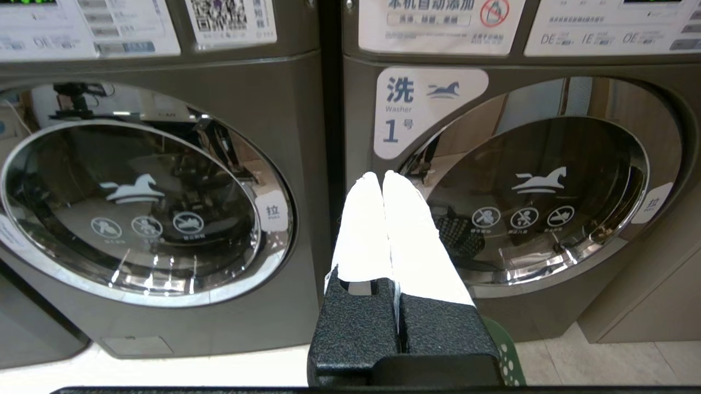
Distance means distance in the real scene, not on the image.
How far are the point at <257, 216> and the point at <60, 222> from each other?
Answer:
35.6cm
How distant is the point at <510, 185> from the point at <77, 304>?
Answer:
97.7cm
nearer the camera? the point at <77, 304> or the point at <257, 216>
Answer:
the point at <257, 216>
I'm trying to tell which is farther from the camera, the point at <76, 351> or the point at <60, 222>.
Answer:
the point at <76, 351>
